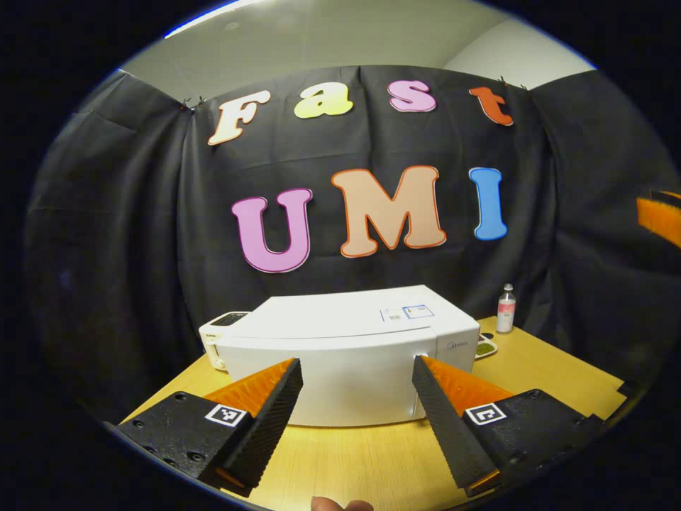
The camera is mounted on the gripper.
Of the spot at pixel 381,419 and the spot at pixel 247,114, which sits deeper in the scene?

the spot at pixel 247,114

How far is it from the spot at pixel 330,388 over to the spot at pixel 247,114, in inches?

40.5 in

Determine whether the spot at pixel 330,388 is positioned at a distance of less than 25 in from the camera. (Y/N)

Y

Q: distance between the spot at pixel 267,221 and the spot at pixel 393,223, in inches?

15.8 in

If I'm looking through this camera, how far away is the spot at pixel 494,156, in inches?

24.5 in

